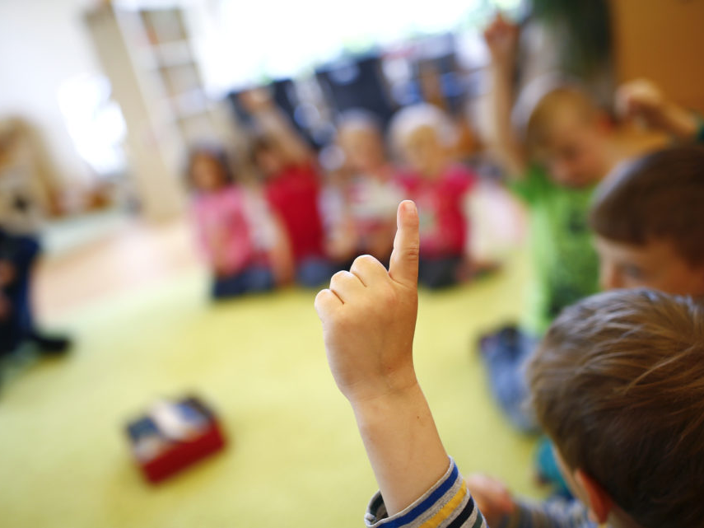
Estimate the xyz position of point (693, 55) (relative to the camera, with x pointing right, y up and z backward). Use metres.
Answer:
(1.97, 1.20, -2.82)

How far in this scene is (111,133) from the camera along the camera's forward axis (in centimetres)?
457

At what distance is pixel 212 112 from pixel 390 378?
12.8 feet

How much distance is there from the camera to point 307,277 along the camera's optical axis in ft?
6.71

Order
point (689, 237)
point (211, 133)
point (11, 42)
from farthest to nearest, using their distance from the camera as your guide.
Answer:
point (11, 42) > point (211, 133) > point (689, 237)

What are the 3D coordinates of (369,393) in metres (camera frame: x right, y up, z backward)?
(0.01, -0.08, -0.31)

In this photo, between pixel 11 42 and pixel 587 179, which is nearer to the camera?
pixel 587 179

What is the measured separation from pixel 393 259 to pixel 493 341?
100 centimetres

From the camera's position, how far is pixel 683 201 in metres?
0.66

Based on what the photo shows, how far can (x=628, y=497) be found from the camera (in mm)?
389

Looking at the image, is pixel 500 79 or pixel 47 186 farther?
pixel 47 186

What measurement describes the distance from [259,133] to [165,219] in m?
1.97

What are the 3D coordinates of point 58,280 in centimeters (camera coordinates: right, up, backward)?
(-178, -10, -291)

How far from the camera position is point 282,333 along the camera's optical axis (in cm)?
166

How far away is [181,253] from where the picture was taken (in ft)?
9.63

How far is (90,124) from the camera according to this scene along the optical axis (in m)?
4.89

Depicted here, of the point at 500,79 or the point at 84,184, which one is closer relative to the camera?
the point at 500,79

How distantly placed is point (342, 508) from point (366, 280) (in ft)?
1.26

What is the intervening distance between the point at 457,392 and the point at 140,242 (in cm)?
285

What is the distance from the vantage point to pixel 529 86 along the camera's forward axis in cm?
296

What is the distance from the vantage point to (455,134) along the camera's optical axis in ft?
12.0

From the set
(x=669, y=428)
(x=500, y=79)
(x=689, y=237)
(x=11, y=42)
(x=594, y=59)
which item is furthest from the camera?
(x=11, y=42)

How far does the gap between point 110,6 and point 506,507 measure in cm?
380
